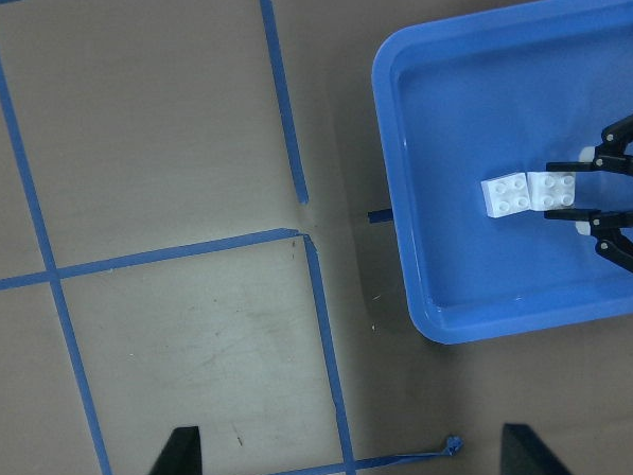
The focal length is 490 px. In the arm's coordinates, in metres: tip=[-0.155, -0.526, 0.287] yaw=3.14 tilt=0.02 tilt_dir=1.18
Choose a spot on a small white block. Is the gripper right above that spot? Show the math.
Small white block: at (507, 196)
Going straight down, the gripper lands at: (334, 274)
Gap right in the image ~ 0.147 m
Gap up in the image ~ 0.068 m
Image right, in the arm's axes = (cos(yaw), sin(yaw)) = (cos(3.14), sin(3.14)) = (-1.000, 0.002)
Image up, in the arm's axes = (-sin(yaw), cos(yaw)) = (-0.002, -1.000)
Move = gap right * image right + gap up * image up = 0.147 * (-1.000, 0.002) + 0.068 * (-0.002, -1.000) = (-0.147, -0.068) m
Target = tip + move = (-0.155, -0.526) + (-0.147, -0.068) = (-0.302, -0.594) m
Length of the move = sqrt((-0.147)**2 + (-0.068)**2) = 0.162 m
Lined up (within 0.02 m)? 0.162 >= 0.02, so no
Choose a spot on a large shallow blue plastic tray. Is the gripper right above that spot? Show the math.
Large shallow blue plastic tray: at (493, 93)
Going straight down, the gripper lands at: (334, 274)
Gap right in the image ~ 0.139 m
Gap up in the image ~ 0.155 m
Image right, in the arm's axes = (cos(yaw), sin(yaw)) = (cos(3.14), sin(3.14)) = (-1.000, 0.002)
Image up, in the arm's axes = (-sin(yaw), cos(yaw)) = (-0.002, -1.000)
Move = gap right * image right + gap up * image up = 0.139 * (-1.000, 0.002) + 0.155 * (-0.002, -1.000) = (-0.139, -0.155) m
Target = tip + move = (-0.155, -0.526) + (-0.139, -0.155) = (-0.294, -0.681) m
Length of the move = sqrt((-0.139)**2 + (-0.155)**2) = 0.208 m
Lined up (within 0.02 m)? 0.208 >= 0.02, so no
